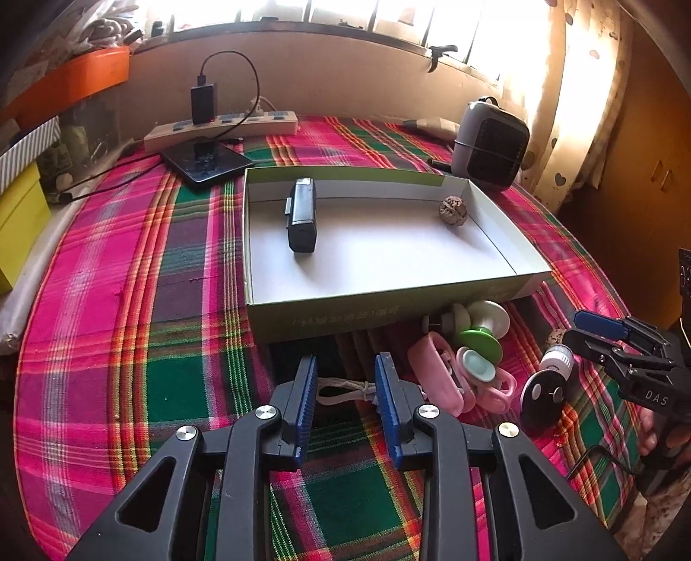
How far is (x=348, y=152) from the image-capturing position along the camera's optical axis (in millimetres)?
335

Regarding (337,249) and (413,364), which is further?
(337,249)

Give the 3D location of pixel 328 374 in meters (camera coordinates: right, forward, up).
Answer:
(-0.009, 0.137, -0.043)

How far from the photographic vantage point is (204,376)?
123 millimetres

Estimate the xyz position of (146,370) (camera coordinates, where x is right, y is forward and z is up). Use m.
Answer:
(-0.113, 0.116, -0.044)

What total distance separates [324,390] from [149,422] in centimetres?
9.8

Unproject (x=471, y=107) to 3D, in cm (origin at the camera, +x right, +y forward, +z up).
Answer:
(17.4, 26.9, 25.6)

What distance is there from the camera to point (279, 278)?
171mm

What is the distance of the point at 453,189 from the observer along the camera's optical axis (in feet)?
0.89

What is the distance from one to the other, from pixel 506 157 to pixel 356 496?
1.404 ft

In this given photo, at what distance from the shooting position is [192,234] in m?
0.19

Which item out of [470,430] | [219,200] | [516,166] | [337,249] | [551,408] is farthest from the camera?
[516,166]

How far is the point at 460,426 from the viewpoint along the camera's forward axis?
68mm

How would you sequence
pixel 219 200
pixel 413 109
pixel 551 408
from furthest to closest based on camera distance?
1. pixel 413 109
2. pixel 219 200
3. pixel 551 408

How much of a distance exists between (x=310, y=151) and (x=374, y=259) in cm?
21.1

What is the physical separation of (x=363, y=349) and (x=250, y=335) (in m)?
0.07

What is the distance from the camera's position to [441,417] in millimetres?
72

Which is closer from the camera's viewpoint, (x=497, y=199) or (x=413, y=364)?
(x=413, y=364)

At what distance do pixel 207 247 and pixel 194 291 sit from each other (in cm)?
4.3

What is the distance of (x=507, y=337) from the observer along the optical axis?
6.87 inches

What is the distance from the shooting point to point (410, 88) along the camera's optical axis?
1.579ft

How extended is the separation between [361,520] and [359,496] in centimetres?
1.3

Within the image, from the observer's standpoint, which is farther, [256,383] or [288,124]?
[288,124]
